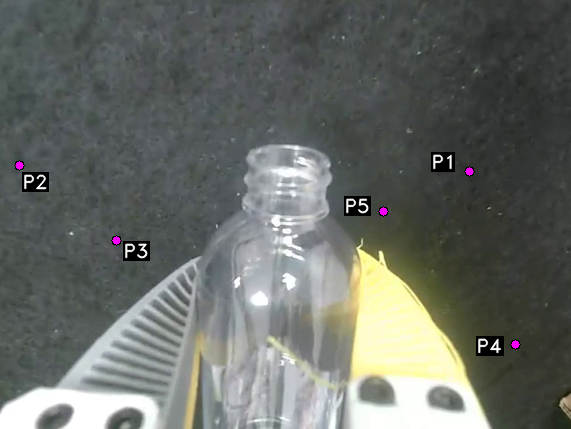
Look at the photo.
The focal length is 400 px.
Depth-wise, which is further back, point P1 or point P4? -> point P4
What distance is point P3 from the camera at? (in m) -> 0.135
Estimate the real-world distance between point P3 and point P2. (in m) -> 0.036
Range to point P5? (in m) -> 0.136
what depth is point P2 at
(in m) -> 0.125
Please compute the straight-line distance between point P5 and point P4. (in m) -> 0.080
